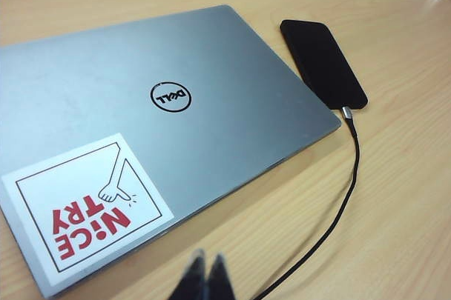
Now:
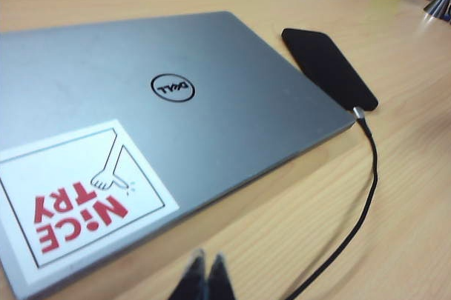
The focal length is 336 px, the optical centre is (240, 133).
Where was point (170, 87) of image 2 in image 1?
[168, 96]
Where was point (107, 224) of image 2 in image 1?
[113, 233]
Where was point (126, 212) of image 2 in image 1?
[129, 222]
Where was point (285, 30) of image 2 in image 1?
[284, 21]
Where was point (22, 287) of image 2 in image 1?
[47, 287]
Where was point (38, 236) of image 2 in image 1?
[57, 245]
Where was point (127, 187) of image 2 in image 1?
[129, 199]
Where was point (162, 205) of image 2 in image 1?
[160, 215]
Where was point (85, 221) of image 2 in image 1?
[95, 231]
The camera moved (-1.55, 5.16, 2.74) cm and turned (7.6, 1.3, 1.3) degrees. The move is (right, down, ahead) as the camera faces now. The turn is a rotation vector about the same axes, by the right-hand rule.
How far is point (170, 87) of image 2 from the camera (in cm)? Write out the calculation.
Same point in image 1: (168, 96)
Lens distortion: small
With the camera's turn undone = (168, 96) rotated by (-7.6, -1.3, -1.3) degrees = (160, 142)
Disparity in y = 142 - 87 = 55 px
Pixels from centre = 142 - 133 = 9 px
Depth = (focal length * move down - pixels from centre * move ahead) / disparity = (336 * 5.16 - 9 * 2.74) / 55 = (1733.76 - 24.66) / 55 = 1709.1 / 55 = 31.1 cm
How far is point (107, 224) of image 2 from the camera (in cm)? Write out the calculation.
Same point in image 1: (113, 233)
Lens distortion: small
With the camera's turn undone = (113, 233) rotated by (-7.6, -1.3, -1.3) degrees = (100, 288)
Disparity in y = 288 - 224 = 64 px
Pixels from centre = 288 - 133 = 155 px
Depth = (focal length * move down - pixels from centre * move ahead) / disparity = (336 * 5.16 - 155 * 2.74) / 64 = (1733.76 - 424.7) / 64 = 1309.06 / 64 = 20.5 cm
